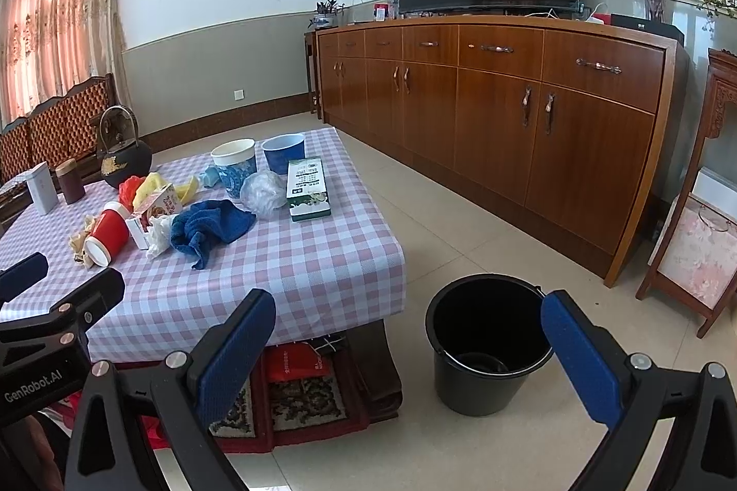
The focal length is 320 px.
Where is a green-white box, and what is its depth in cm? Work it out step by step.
Location: (307, 183)
Edge pixels: (286, 192), (326, 185)
Apparent size = √((326 - 286)² + (192 - 185)²) = 41 px
True size ≈ 5.3 cm
Depth = focal length × true size / apparent size = 320 × 5.3 / 41 = 41.4 cm
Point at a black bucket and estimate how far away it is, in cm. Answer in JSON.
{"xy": [484, 353], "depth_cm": 67.4}
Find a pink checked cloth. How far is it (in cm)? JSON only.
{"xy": [311, 257], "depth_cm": 33.4}
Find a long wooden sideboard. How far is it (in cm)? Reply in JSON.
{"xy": [507, 118], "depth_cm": 104.3}
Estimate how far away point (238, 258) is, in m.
0.331
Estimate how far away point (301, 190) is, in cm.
39.7
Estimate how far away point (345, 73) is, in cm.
195.6
